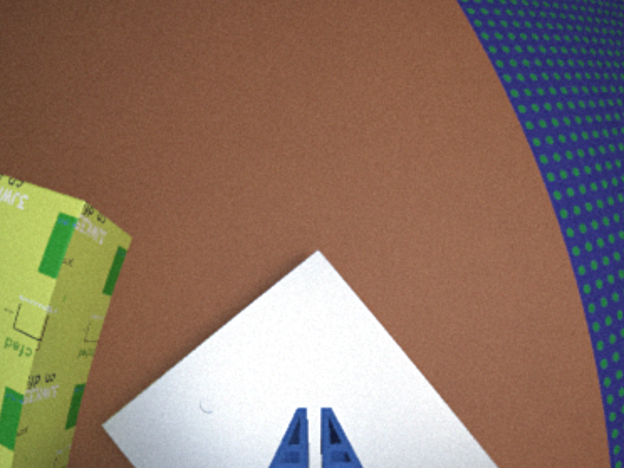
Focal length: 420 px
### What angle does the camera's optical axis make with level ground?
75°

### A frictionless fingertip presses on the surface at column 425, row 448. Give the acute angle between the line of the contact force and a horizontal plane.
90°

